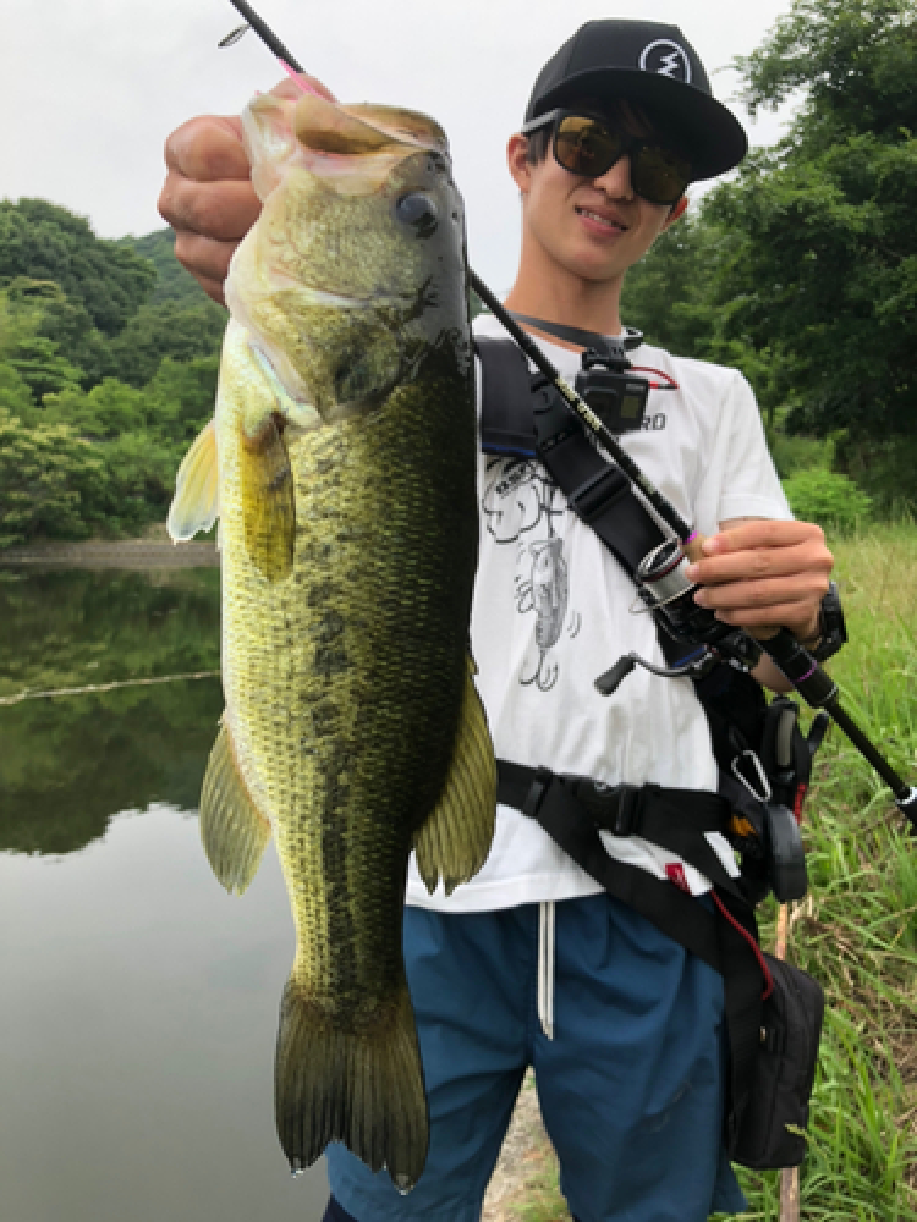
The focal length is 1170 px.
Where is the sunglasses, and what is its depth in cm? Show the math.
Location: (610, 147)
Edge pixels: (531, 120), (688, 182)
Apparent span = sqrt((688 - 531)^2 + (182 - 120)^2) = 169 px
Physical span ≈ 16.4 cm
Distance from the camera = focal length * physical span / apparent span = 1170 * 16.4 / 169 = 113.5 cm
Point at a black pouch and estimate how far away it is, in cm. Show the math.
Location: (781, 1074)
Edge pixels: (764, 1169), (798, 969)
Apparent span = sqrt((798 - 764)^2 + (1169 - 969)^2) = 203 px
Physical span ≈ 18.3 cm
Distance from the camera = focal length * physical span / apparent span = 1170 * 18.3 / 203 = 105.5 cm
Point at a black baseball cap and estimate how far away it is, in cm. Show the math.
Location: (649, 84)
Edge pixels: (561, 47), (747, 138)
Apparent span = sqrt((747 - 561)^2 + (138 - 47)^2) = 207 px
Physical span ≈ 20.0 cm
Distance from the camera = focal length * physical span / apparent span = 1170 * 20.0 / 207 = 113.0 cm
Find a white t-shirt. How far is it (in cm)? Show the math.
Location: (600, 624)
Edge pixels: (522, 903), (673, 360)
Apparent span = sqrt((673 - 522)^2 + (903 - 360)^2) = 564 px
Physical span ≈ 50.8 cm
Distance from the camera = focal length * physical span / apparent span = 1170 * 50.8 / 564 = 105.4 cm
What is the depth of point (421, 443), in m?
0.810
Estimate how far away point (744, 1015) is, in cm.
103.5
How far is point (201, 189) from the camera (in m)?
0.838
